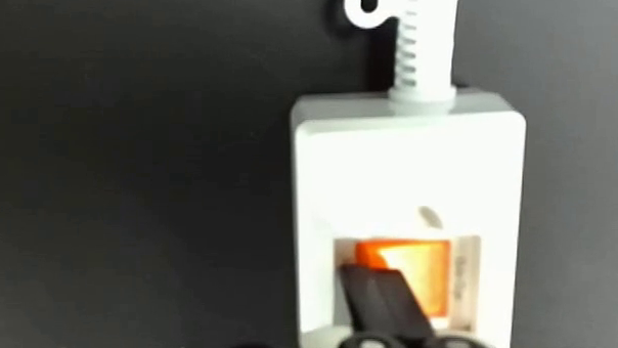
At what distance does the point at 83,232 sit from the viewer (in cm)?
21.0

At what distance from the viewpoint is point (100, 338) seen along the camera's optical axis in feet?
0.72

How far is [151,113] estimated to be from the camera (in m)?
0.20

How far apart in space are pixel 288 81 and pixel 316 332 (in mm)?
66

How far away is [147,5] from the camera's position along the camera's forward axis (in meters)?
0.20

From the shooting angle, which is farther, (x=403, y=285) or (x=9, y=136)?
(x=9, y=136)

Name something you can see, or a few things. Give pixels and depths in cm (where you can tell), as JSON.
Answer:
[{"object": "extension cord", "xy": [388, 174]}, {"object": "orange switch", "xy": [432, 279], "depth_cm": 18.0}]

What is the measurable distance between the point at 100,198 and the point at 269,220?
0.05m

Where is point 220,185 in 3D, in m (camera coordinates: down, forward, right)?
(0.003, 0.207, -0.025)

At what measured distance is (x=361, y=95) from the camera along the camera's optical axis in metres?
0.20

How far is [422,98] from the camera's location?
0.18 meters

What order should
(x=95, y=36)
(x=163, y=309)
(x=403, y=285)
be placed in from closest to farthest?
(x=403, y=285), (x=95, y=36), (x=163, y=309)

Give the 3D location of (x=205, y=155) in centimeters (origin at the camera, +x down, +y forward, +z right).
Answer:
(-0.5, 20.5, -2.9)

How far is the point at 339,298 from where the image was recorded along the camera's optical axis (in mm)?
179

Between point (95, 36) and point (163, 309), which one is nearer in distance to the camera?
point (95, 36)

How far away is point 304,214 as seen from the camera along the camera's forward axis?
17.4cm

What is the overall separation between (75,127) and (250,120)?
0.05m

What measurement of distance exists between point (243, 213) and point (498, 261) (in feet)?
0.23
